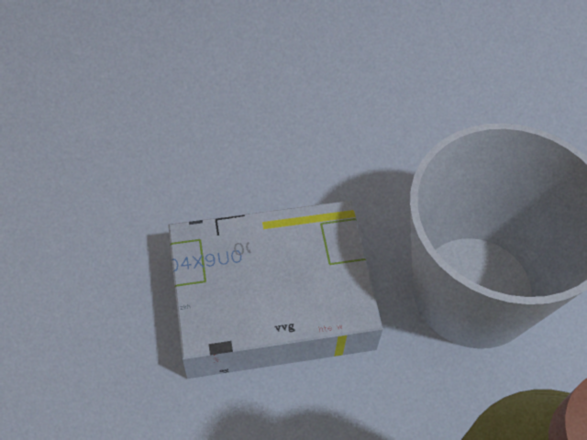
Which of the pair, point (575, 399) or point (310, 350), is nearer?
point (575, 399)

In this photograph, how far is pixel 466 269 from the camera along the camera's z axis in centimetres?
39.8

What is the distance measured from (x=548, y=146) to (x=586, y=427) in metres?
0.19

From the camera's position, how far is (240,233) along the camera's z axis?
0.38m

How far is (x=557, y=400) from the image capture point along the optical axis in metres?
0.22

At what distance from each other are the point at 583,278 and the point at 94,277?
0.728 ft

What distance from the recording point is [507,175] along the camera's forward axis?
0.37 meters

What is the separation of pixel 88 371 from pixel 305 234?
0.12 meters

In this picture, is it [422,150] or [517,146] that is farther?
[422,150]

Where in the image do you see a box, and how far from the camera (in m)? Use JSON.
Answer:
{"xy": [272, 289], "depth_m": 0.366}

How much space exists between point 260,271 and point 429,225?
81 millimetres

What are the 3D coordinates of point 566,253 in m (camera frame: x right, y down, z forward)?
(0.121, 0.015, 0.364)

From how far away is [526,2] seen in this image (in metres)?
0.50

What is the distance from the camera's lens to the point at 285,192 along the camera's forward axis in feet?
1.39

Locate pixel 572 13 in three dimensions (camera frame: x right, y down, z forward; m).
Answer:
(0.168, -0.124, 0.493)

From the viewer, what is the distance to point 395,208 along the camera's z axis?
420 mm

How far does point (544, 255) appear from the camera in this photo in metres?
0.38

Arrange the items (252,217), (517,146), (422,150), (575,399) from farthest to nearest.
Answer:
(422,150), (252,217), (517,146), (575,399)
